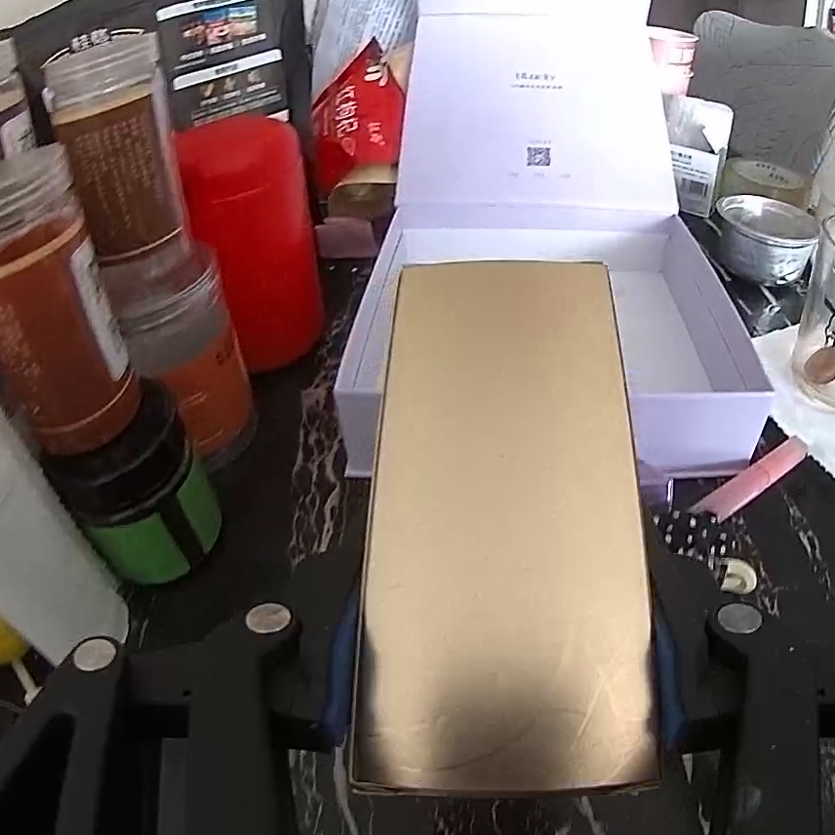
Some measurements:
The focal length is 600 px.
- narrower than 2 cm, the gold cardboard box at (507, 592)?
- no
- Which is further into the scene, the gold cardboard box at (507, 592) or the white box at (535, 135)?
- the white box
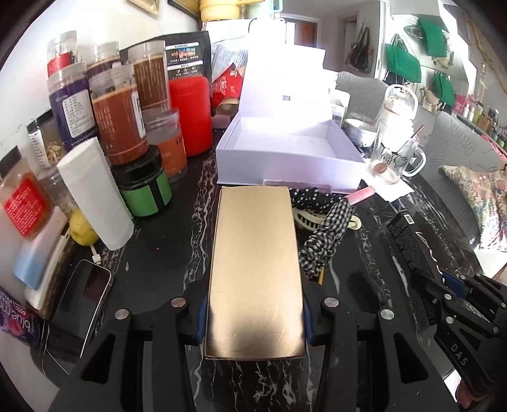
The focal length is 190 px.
- Which is further into the scene, the red canister at (189, 93) or the gold cardboard box at (254, 321)?
- the red canister
